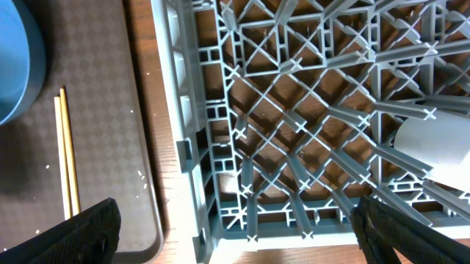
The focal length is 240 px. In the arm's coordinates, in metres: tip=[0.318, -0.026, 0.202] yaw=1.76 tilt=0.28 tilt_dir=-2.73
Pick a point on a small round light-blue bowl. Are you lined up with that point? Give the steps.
Small round light-blue bowl: at (13, 94)
Going straight down, the gripper lands at: (243, 132)
Error right in the image ≈ -0.305 m
Error up in the image ≈ 0.046 m
Image right, in the arm's axes = (cos(yaw), sin(yaw)) = (cos(1.76), sin(1.76)) = (-0.188, 0.982)
Image up, in the arm's axes = (-sin(yaw), cos(yaw)) = (-0.982, -0.188)
Move = error right × image right + error up × image up = -0.305 × (-0.188, 0.982) + 0.046 × (-0.982, -0.188) = (0.012, -0.308) m
Target = tip + move = (0.318, -0.026) + (0.012, -0.308) = (0.330, -0.334) m
Distance to move = √(0.012² + (-0.308)²) = 0.308 m
Lined up (within 0.02 m)? 0.308 ≥ 0.02, so no
